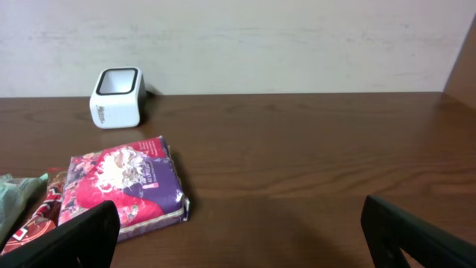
Prompt: What is the current distance between the fingertips and the pink-and-purple packet at [124, 174]?
Response: about 21.3 cm

